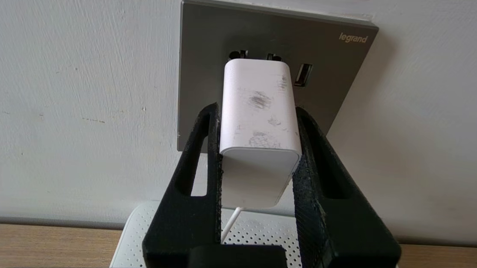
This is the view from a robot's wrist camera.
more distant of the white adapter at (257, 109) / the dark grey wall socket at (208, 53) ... dark grey wall socket
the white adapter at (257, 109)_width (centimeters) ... 2.8
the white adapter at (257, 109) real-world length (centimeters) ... 6.9
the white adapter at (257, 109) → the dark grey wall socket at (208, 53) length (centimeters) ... 4.3
